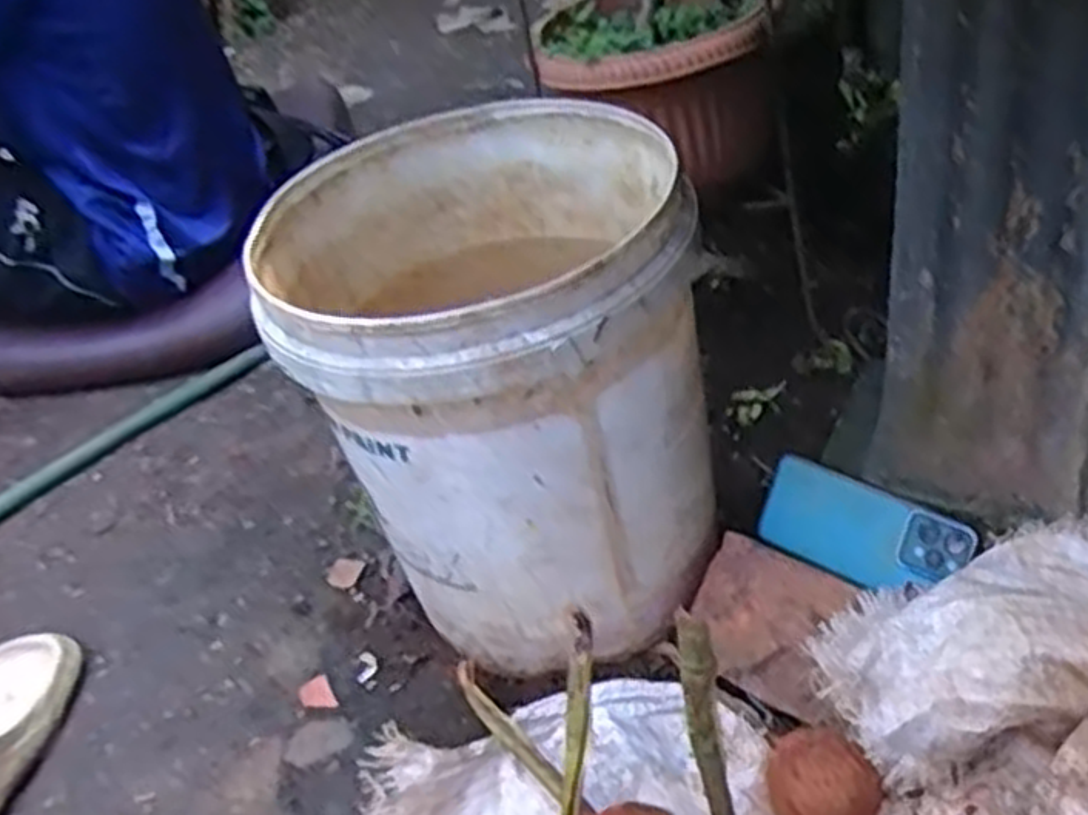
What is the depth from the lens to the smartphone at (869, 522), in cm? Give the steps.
Edge pixels: (770, 485), (965, 565)
Real span parallel to the image plane ≈ 16.5 cm
Span in the image = √((965 - 770)² + (565 - 485)²) = 211 px
Focal length ≈ 1060 px
Distance from the camera = focal length · real span / span in the image = 1060 · 16.5 / 211 = 82.9 cm
